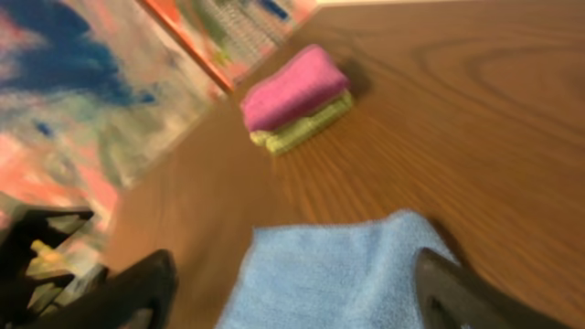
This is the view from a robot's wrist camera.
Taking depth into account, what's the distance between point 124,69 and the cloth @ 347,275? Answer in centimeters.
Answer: About 102.7 centimetres apart.
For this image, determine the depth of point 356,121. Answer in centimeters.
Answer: I'd estimate 37.2 centimetres.
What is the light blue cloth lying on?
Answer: A brown wooden surface
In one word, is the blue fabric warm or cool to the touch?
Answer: Unknown
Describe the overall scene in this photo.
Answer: A blurry, tilted view shows a brown wood-grain surface with a light blue cloth near the bottom and a pink folded item resting on a yellow-green one farther back. Dark gripper parts show at the lower edge. Along the upper left is a multicoloured, paint-like patterned area.
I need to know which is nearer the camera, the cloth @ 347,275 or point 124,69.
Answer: I'd say the cloth @ 347,275.
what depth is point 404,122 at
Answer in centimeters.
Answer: I'd estimate 31.8 centimetres.
